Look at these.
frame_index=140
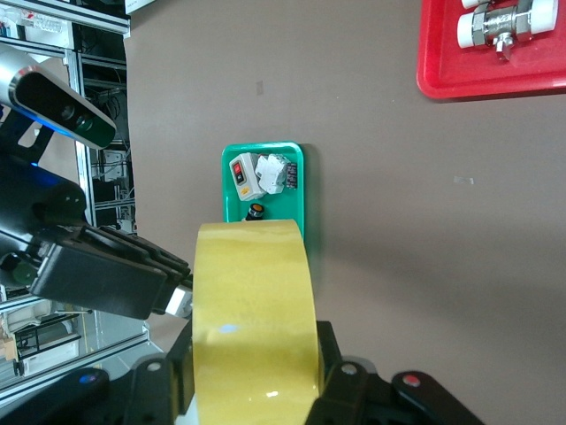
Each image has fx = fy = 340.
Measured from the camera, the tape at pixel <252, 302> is 5.5 inches away.
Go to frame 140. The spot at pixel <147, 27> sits 42.6 inches from the camera.
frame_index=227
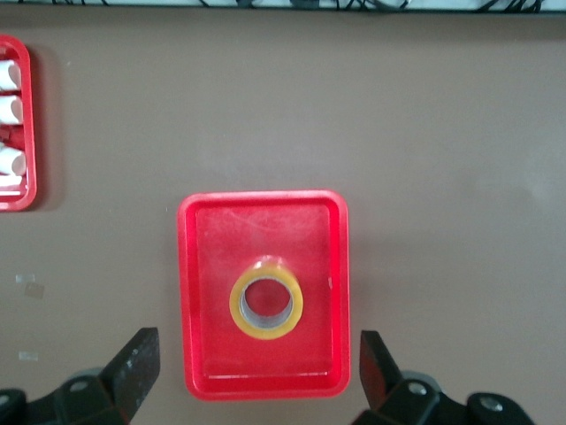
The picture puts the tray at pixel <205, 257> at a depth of 22.2 inches.
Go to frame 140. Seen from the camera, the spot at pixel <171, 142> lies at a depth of 42.2 inches.
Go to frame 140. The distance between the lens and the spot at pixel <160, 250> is 8.1 inches.
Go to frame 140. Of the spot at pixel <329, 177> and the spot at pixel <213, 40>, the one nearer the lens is the spot at pixel <329, 177>.
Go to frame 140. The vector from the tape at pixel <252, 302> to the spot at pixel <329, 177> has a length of 22.2 inches.
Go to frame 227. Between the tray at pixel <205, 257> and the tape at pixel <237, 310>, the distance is 4.1 inches.
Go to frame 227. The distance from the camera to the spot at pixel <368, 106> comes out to 21.9 inches.
